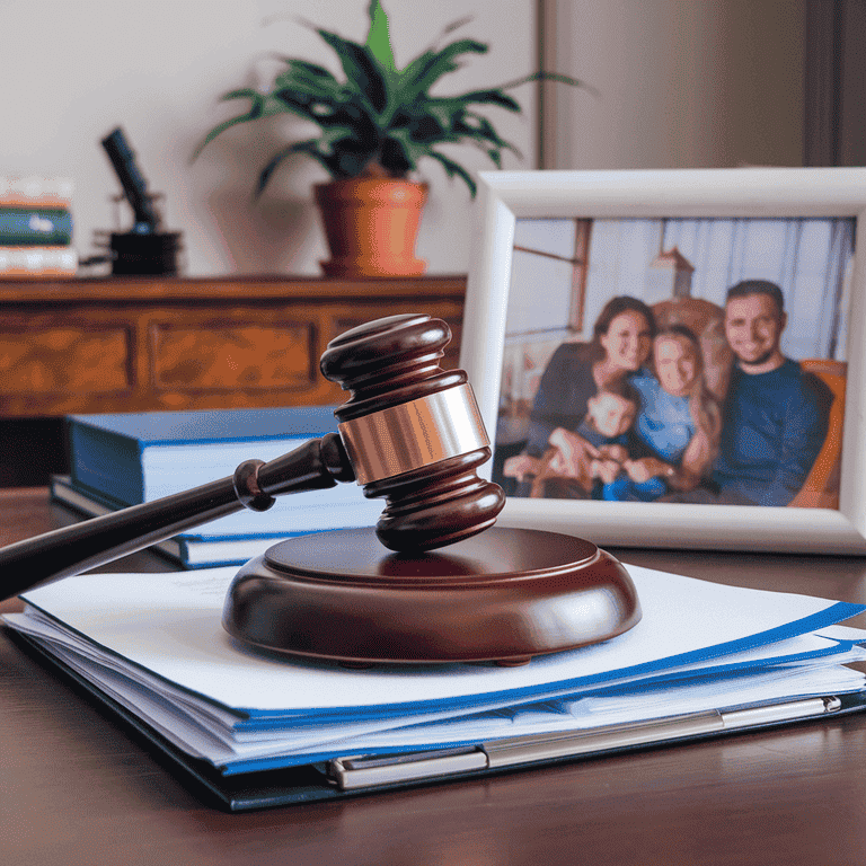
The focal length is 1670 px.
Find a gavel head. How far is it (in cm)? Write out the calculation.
Position in the image: (412, 432)
Endpoints: (373, 321), (452, 542)
Span in the image = √((452 − 373)² + (542 − 321)²) = 235 px
Physical span ≈ 8.1 cm
Distance from the camera = focal length × physical span ÷ span in the image = 1670 × 8.1 ÷ 235 = 57.6 cm
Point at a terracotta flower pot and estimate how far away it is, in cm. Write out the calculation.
Position in the image: (371, 226)
Endpoints: (318, 184), (423, 271)
Span in the image = √((423 − 318)² + (271 − 184)²) = 136 px
Physical span ≈ 17.0 cm
Distance from the camera = focal length × physical span ÷ span in the image = 1670 × 17.0 ÷ 136 = 208.8 cm
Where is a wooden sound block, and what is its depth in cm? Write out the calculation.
Position in the image: (430, 598)
Endpoints: (227, 601), (636, 594)
Span in the image = √((636 − 227)² + (601 − 594)²) = 409 px
Physical span ≈ 13.6 cm
Distance from the camera = focal length × physical span ÷ span in the image = 1670 × 13.6 ÷ 409 = 55.5 cm
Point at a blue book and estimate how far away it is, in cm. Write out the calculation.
Position in the image: (209, 458)
Endpoints: (69, 440), (382, 503)
Span in the image = √((382 − 69)² + (503 − 440)²) = 319 px
Physical span ≈ 15.0 cm
Distance from the camera = focal length × physical span ÷ span in the image = 1670 × 15.0 ÷ 319 = 78.5 cm
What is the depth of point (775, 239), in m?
0.791
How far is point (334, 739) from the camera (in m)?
0.511
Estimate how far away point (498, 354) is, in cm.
80.9
